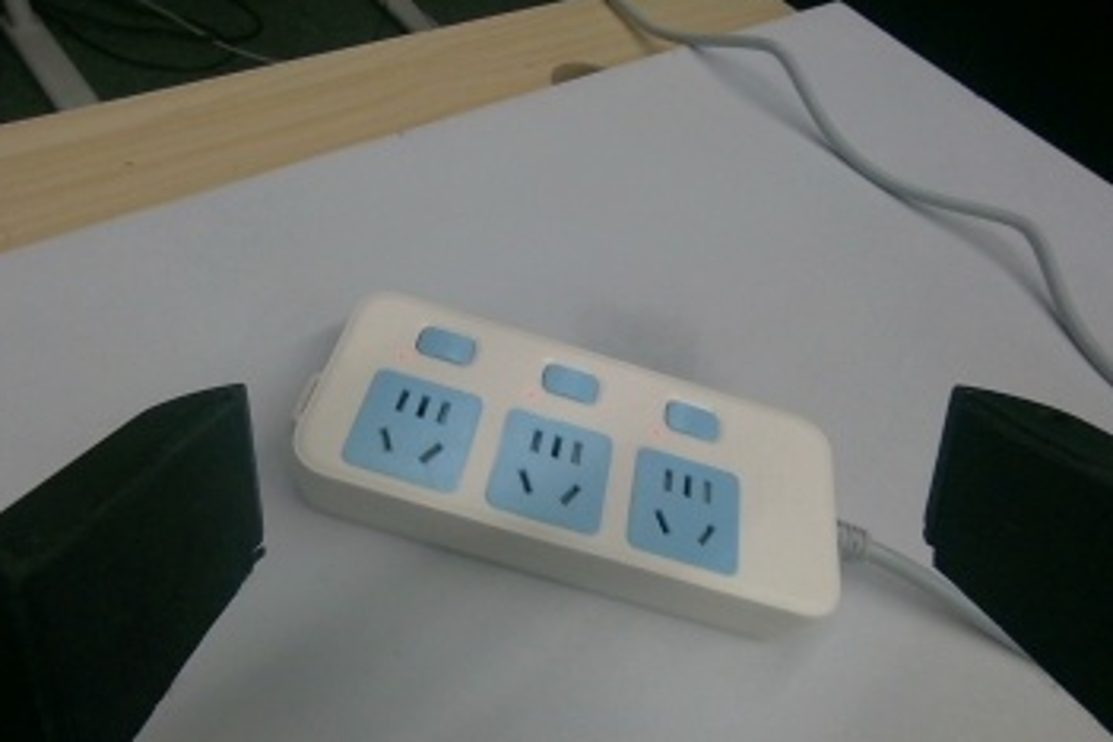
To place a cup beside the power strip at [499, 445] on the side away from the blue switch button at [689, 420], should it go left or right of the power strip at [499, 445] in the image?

Left

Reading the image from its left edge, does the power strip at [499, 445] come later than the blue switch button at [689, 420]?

No

